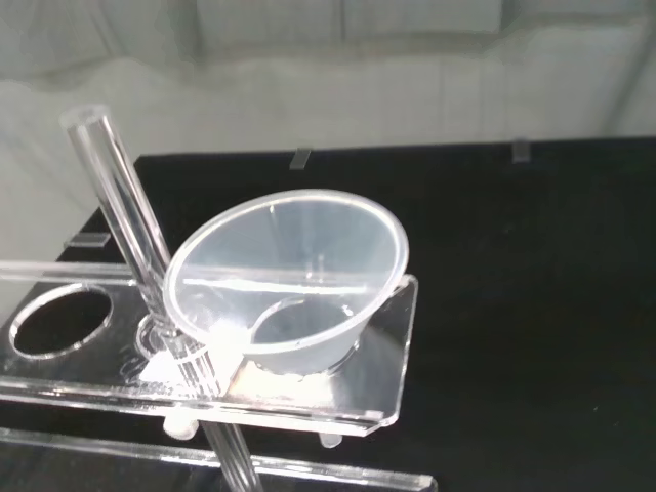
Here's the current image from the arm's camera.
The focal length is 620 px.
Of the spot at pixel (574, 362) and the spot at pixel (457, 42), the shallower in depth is the spot at pixel (574, 362).
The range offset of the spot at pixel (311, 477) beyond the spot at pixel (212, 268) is 0.16 meters.
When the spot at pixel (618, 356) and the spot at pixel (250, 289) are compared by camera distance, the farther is the spot at pixel (618, 356).
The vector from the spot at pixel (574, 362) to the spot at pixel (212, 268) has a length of 0.31 meters.
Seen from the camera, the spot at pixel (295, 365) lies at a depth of 0.22 meters.
